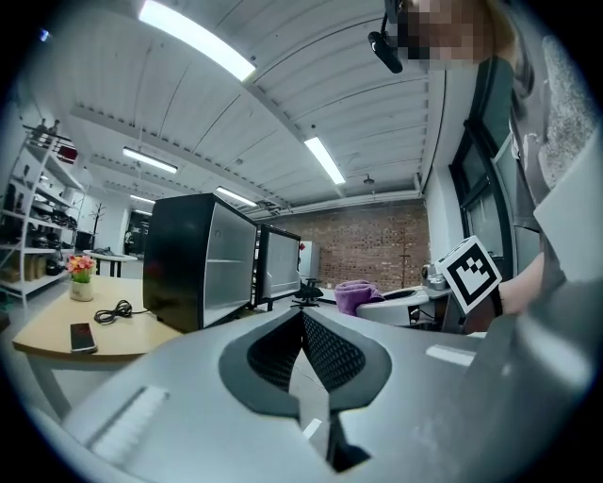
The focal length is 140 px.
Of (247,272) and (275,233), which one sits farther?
(275,233)

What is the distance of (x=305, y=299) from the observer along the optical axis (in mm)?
2780

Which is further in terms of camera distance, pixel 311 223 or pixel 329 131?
pixel 311 223

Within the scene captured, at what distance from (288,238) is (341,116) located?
5.831 ft

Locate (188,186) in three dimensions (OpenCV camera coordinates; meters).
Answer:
(-3.133, -1.500, 3.232)

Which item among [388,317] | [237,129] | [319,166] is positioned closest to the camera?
[388,317]

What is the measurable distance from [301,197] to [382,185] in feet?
7.183

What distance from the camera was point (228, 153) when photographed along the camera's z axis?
224.4cm

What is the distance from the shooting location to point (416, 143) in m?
1.616

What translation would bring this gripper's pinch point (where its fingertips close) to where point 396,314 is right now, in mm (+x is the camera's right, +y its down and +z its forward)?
(110, 40, 37)

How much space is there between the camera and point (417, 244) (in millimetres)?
2609

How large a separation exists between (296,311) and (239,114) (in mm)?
2367

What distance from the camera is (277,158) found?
7.940ft

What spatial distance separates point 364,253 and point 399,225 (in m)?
1.033

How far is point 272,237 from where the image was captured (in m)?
0.843

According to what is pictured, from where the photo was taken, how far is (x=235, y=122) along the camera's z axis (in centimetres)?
158.0

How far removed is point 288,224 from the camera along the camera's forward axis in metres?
4.515

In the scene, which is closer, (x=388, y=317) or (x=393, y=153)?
(x=388, y=317)

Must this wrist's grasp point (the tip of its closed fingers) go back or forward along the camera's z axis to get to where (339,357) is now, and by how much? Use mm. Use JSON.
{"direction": "back", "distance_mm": 44}

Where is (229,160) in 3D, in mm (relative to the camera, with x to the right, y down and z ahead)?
(-1442, -1591, 2470)

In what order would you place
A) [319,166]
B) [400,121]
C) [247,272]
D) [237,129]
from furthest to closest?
[319,166]
[237,129]
[400,121]
[247,272]

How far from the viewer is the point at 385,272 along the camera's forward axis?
113.91 inches

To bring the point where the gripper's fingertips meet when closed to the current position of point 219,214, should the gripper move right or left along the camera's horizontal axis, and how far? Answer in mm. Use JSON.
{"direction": "left", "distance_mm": 317}

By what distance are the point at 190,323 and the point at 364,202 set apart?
355.6 cm

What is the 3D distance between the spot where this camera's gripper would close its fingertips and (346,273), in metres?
3.532

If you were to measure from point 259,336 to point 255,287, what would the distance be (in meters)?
0.744

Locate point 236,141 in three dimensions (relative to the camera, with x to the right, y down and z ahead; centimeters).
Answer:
(-108.1, -164.1, 196.1)
